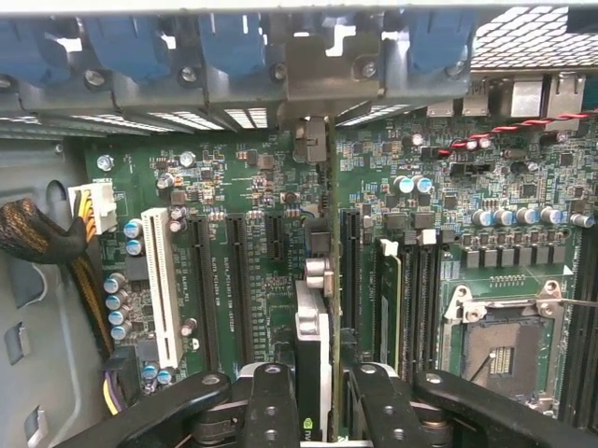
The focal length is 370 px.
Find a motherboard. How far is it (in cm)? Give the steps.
Position in the image: (458, 243)
Edges: (100, 244), (577, 270)
Size in the image = √((577 - 100)² + (270 - 244)²) = 478 px
True size ≈ 27.7 cm
Distance from the camera = focal length · true size / size in the image = 370 · 27.7 / 478 = 21.4 cm
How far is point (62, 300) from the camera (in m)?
0.176
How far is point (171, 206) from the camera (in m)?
0.196
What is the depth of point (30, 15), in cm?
4.4
